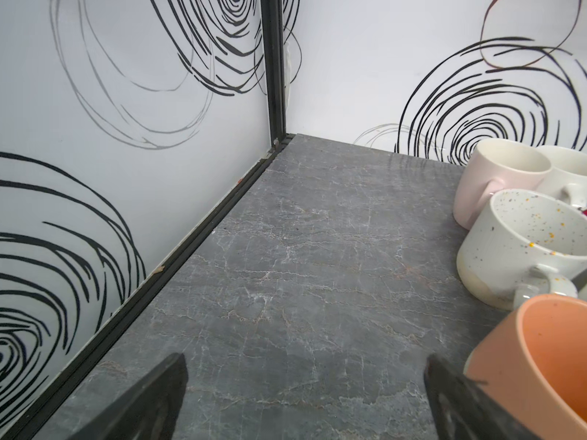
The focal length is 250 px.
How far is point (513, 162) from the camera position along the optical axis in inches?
12.34

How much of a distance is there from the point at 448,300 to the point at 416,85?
0.392 metres

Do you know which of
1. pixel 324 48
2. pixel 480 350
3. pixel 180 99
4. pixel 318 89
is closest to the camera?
pixel 480 350

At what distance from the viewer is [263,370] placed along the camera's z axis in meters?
0.221

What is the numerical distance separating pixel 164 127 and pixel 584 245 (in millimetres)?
463

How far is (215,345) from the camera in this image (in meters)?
0.237

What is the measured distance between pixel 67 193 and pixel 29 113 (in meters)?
0.067

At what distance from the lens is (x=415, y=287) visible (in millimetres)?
278

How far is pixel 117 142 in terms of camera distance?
277mm

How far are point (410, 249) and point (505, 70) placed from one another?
359 millimetres

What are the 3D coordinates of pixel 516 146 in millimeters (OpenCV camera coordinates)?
(290, -89, 306)

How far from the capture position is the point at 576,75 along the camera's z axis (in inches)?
14.85

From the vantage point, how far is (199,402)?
0.206 metres

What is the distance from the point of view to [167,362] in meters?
0.087

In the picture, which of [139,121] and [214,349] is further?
[139,121]

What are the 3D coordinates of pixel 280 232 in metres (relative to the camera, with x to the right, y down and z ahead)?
(-0.017, 0.017, 0.343)

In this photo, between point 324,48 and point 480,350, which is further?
point 324,48

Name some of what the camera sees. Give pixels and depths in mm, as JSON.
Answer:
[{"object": "orange mug", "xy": [565, 362], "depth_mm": 174}]
